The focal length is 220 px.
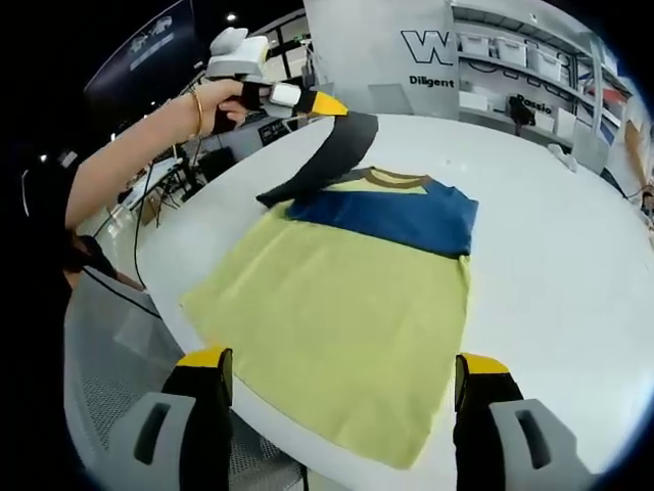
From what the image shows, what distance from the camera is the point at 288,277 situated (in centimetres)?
27.3

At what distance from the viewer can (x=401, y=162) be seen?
462mm

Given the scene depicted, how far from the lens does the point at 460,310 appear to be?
7.94 inches

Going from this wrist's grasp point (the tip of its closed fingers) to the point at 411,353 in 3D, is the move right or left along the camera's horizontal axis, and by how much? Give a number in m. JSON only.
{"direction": "right", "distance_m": 0.057}

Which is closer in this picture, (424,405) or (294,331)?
(424,405)

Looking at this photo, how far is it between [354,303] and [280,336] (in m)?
0.089

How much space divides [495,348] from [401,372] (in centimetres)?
10.3

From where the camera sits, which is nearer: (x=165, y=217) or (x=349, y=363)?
(x=349, y=363)

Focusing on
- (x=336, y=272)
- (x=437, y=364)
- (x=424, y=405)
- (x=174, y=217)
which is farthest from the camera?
(x=174, y=217)

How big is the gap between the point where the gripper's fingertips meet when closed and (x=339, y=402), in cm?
8.4

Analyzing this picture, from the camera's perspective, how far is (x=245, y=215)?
0.408 m

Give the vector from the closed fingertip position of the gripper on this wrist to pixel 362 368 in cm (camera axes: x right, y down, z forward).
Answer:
(1.0, 4.9, 5.5)

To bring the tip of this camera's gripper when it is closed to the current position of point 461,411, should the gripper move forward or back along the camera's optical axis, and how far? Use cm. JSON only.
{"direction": "back", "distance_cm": 6.8}

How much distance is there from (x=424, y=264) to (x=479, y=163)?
39.8cm

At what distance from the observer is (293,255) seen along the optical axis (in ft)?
0.983

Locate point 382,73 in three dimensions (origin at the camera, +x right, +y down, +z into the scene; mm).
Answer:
(501, -2126, 1786)

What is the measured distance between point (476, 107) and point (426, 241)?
1952 millimetres

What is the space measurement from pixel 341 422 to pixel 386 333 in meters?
0.098

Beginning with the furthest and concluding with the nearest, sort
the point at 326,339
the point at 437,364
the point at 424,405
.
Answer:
1. the point at 326,339
2. the point at 437,364
3. the point at 424,405

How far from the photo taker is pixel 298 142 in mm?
711

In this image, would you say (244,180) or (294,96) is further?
(244,180)

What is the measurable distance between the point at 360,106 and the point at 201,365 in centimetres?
279.6

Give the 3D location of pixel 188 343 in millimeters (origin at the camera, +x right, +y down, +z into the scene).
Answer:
(-204, 116, 222)

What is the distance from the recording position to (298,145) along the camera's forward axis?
0.684 meters

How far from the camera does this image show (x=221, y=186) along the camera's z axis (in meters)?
0.568

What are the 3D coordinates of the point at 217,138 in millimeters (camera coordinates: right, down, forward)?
(-1510, -1462, 2060)

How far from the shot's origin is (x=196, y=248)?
0.366 m
